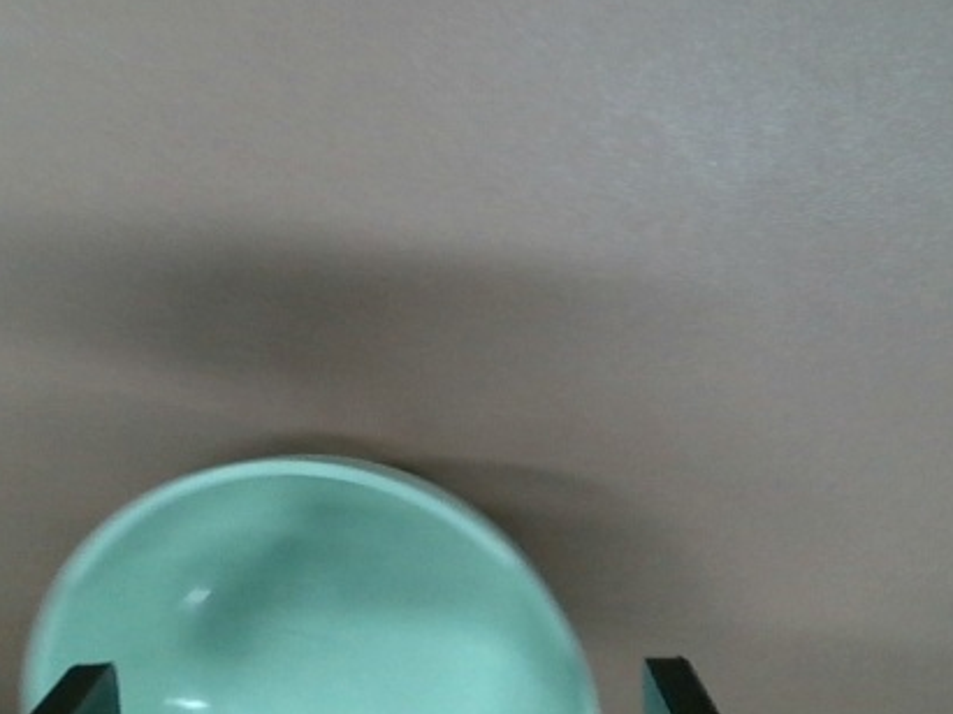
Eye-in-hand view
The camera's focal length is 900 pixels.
- the pale green bowl at (x=358, y=696) distance (gripper tips): 9 cm
